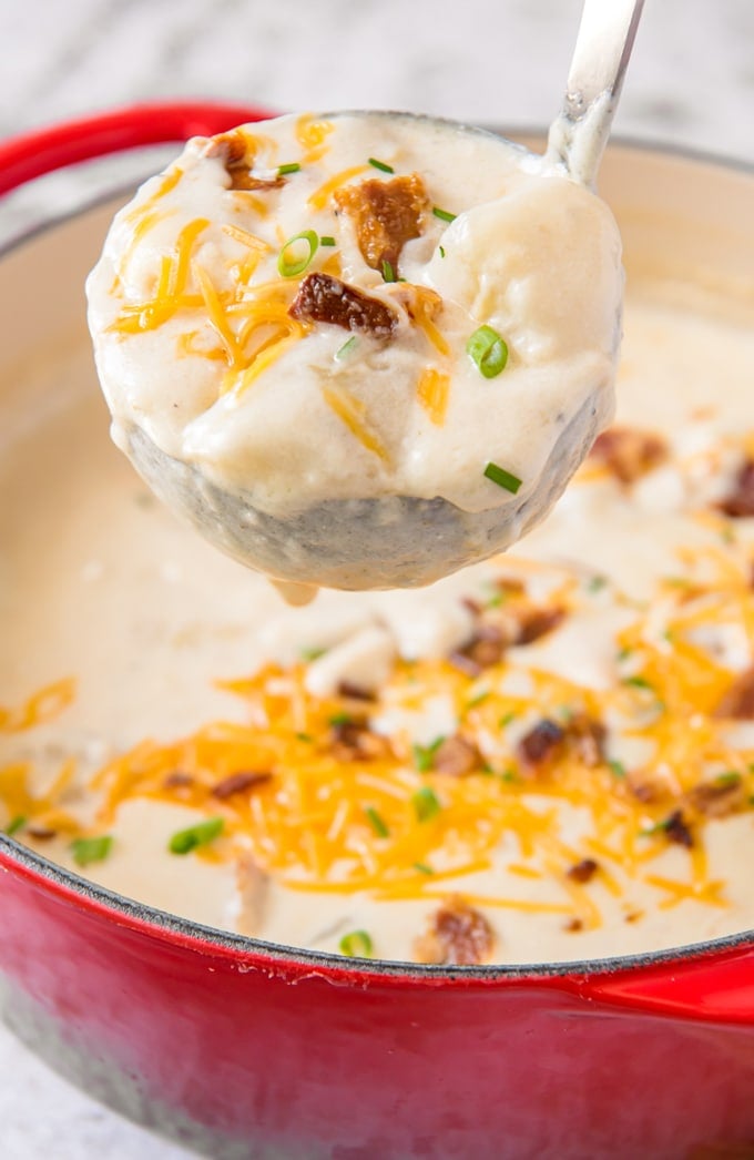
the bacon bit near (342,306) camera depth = 40.2cm.
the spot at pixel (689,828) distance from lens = 50.0cm.
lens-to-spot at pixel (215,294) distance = 40.9cm.
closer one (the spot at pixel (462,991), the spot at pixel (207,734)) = The spot at pixel (462,991).
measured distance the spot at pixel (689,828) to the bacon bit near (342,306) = 15.9cm.
